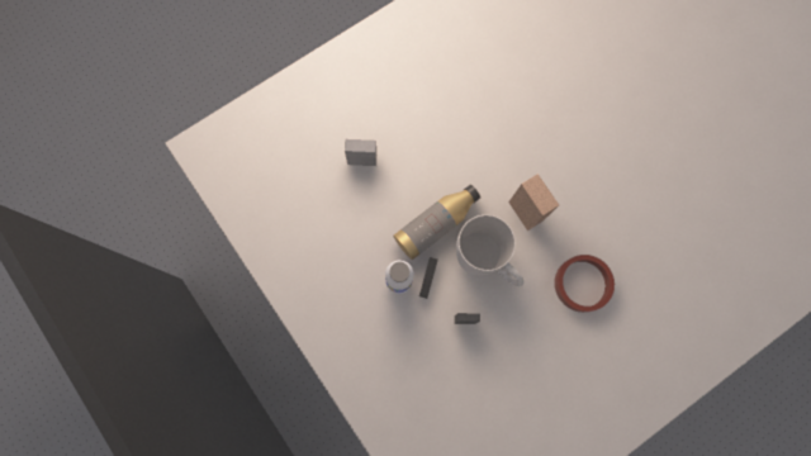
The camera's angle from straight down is 12 degrees.
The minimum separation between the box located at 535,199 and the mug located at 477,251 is 5 cm.
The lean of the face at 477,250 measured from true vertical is 90 degrees.
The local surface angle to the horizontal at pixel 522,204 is 90 degrees.
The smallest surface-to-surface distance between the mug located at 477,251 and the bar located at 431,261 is 3 cm.
